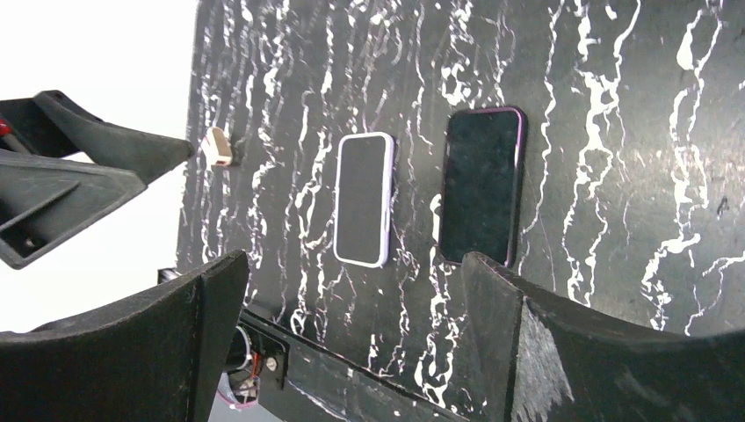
Question: Estimate the distance from the camera to the phone at (488, 131). Round it. Use a full sentence.
Answer: Seen from the camera, the phone at (488, 131) lies at a depth of 14 inches.

Question: My fingers vs the phone at (488, 131): how far apart, left to right? Round it. Use a full sentence.
Answer: The horizontal offset in the image from the tool tip to the phone at (488, 131) is 5 inches right.

